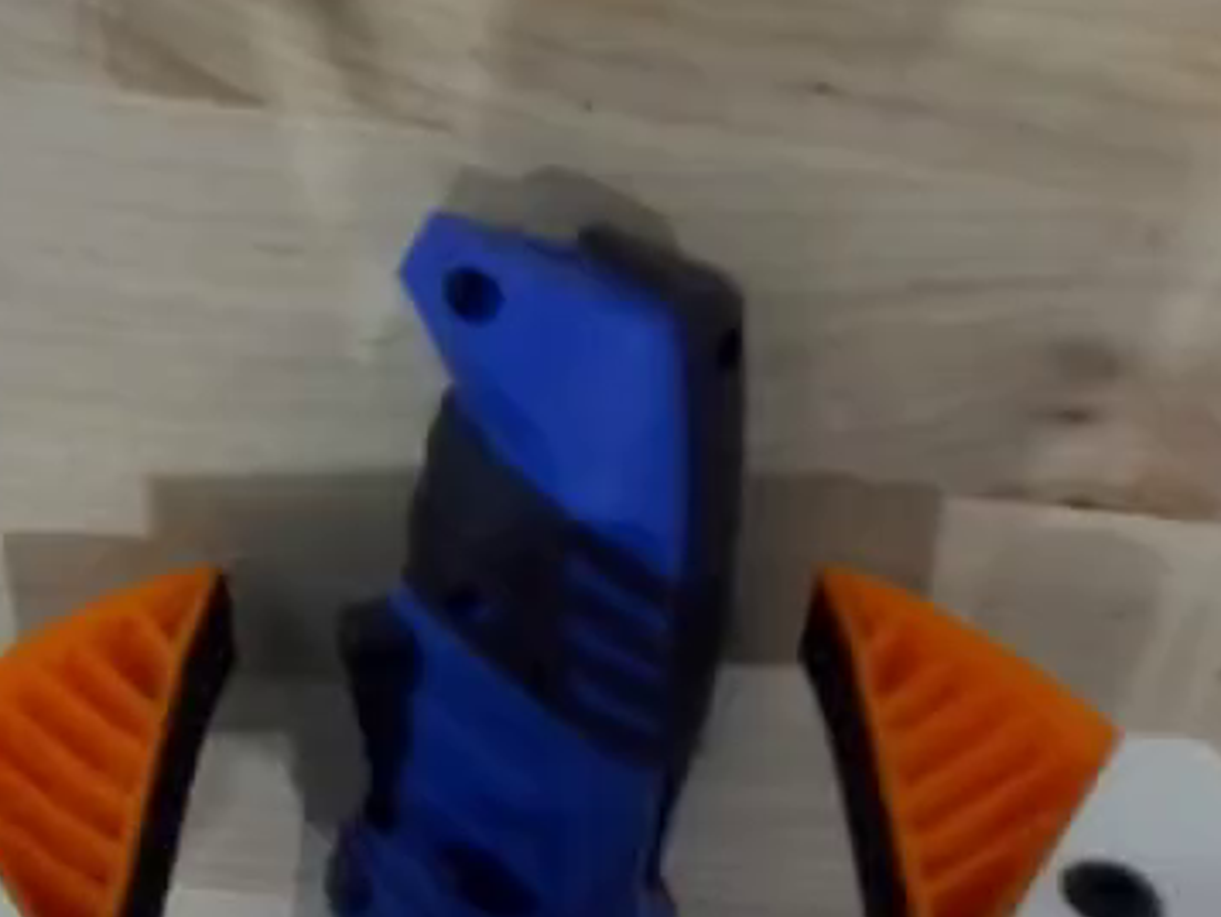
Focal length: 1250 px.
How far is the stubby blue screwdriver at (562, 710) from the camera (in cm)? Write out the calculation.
Physical size ≈ 5.3 cm
Opposite edges: (351, 676), (702, 734)
Size in the image = √((702 − 351)² + (734 − 676)²) = 356 px
Distance = focal length × physical size / size in the image = 1250 × 5.3 / 356 = 18.6 cm
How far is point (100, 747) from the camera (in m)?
0.173
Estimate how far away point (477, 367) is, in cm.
16.2
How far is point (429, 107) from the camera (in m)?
0.178
